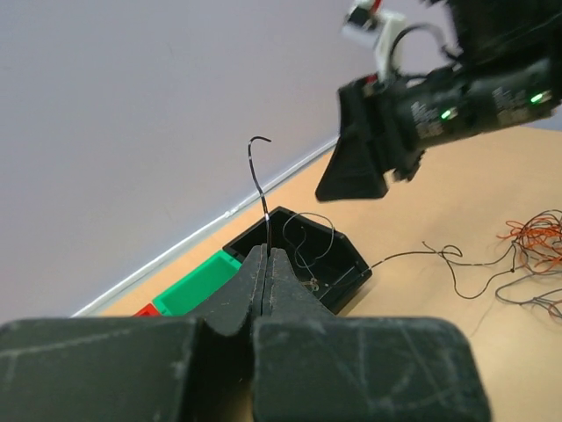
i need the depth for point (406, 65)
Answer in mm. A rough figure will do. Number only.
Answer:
857
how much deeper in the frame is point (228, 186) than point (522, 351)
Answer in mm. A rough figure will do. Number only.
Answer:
359
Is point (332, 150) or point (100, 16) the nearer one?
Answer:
point (100, 16)
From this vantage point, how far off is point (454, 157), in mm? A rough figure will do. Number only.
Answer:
675
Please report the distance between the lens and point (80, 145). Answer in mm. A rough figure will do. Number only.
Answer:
521
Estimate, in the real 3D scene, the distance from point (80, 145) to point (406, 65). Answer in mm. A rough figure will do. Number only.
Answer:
754
